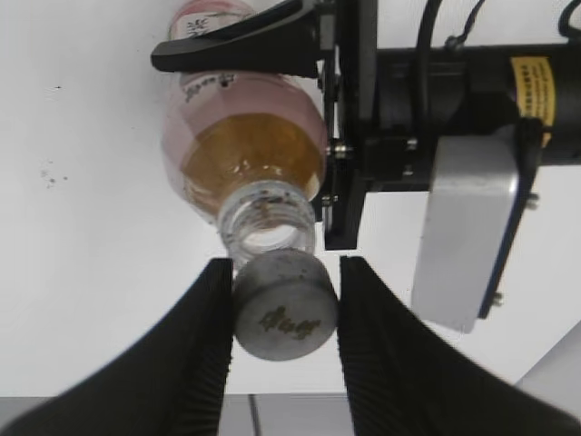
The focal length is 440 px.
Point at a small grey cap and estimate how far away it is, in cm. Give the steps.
Position in the image: (285, 299)
Edge pixels: (283, 250), (287, 359)
Size in the image = sqrt((287 - 283)^2 + (359 - 250)^2) = 109 px
Actual size ≈ 2.8 cm
Depth = focal length * actual size / size in the image = 440 * 2.8 / 109 = 11.3 cm
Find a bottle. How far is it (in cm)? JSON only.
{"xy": [245, 140], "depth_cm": 14.3}
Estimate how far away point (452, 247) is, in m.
0.137
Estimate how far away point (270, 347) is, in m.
0.114
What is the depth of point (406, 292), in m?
0.520
